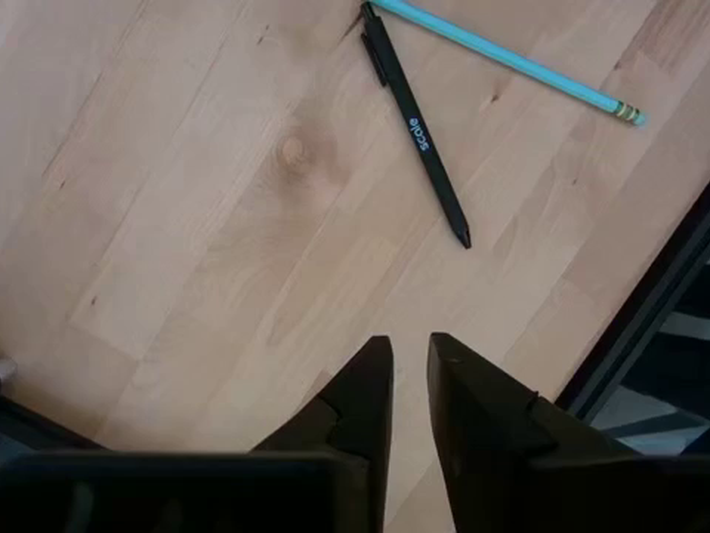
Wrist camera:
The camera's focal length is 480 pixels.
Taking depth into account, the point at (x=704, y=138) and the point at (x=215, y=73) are 29.4 cm apart.
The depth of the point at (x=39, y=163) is 25.7 cm.
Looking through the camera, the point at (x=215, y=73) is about 26.0 cm away.
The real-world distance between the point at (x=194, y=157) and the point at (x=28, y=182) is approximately 9.0 cm.
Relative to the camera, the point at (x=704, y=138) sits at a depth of 29.3 cm.
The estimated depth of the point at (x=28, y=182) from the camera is 25.8 cm.
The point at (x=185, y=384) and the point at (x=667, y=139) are 32.8 cm apart.
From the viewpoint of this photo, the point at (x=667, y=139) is 29.1 cm away.
